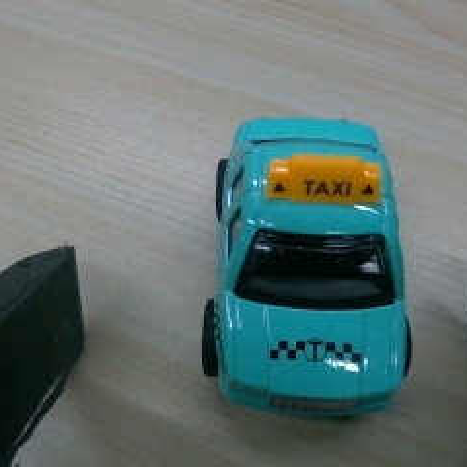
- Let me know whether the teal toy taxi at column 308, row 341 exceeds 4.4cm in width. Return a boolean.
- false
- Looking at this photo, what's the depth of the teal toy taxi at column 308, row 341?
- approx. 7.4cm
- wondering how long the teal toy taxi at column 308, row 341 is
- approx. 5.8cm
